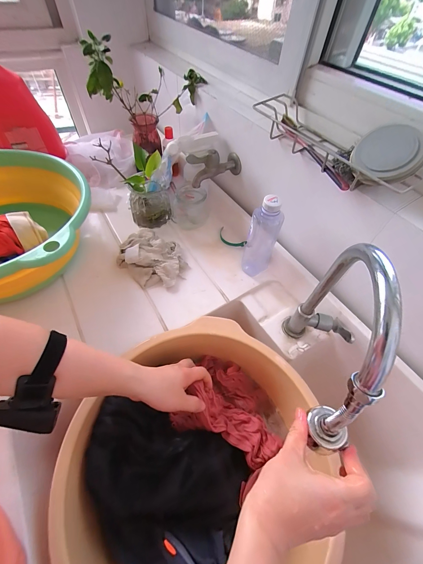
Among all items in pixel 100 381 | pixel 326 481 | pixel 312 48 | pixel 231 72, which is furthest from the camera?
pixel 231 72

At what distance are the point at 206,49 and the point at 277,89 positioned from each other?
0.950 feet

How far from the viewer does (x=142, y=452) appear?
0.373 metres

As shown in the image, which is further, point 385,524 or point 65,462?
point 385,524

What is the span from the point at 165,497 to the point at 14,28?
1184 millimetres

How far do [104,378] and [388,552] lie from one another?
470mm

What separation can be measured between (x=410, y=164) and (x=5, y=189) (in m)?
0.751

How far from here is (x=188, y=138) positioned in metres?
0.541

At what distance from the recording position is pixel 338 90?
1.322ft

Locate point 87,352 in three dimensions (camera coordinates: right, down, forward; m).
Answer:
(-0.154, 0.087, 0.318)

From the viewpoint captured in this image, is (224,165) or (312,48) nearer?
(312,48)

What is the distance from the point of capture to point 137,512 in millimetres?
336

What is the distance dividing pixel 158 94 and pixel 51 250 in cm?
55.0

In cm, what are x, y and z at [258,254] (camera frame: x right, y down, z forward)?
(9.8, -5.9, 51.8)

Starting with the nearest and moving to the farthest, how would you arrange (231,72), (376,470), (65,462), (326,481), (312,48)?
(326,481), (65,462), (312,48), (376,470), (231,72)

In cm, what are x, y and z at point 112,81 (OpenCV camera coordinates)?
(-22.7, -45.8, 54.2)

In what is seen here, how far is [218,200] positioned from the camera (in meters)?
0.680

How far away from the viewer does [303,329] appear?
1.570 feet

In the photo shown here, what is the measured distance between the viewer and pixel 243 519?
0.818 ft

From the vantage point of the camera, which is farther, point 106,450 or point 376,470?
point 376,470

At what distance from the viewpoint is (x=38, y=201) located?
0.573 meters

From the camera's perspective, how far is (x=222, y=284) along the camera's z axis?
0.545 m

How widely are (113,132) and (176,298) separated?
64.7cm
